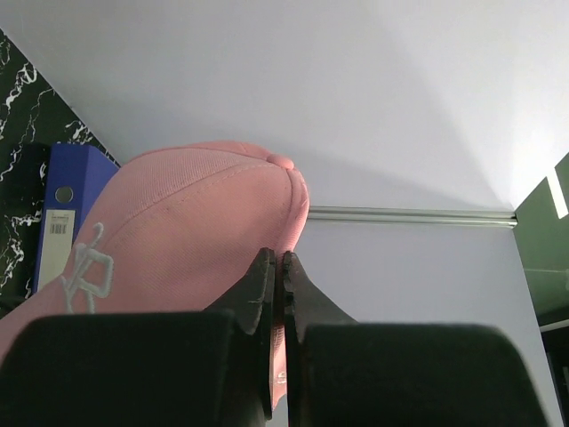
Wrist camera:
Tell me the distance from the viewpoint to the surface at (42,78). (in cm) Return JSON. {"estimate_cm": 56.8}
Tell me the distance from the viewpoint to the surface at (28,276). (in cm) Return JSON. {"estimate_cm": 55.4}
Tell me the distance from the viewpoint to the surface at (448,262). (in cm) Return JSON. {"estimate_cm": 84.6}
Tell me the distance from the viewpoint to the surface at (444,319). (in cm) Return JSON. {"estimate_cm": 80.8}
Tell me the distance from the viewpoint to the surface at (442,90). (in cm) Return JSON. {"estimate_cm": 53.7}
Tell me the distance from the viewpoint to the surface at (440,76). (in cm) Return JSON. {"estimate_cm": 51.5}
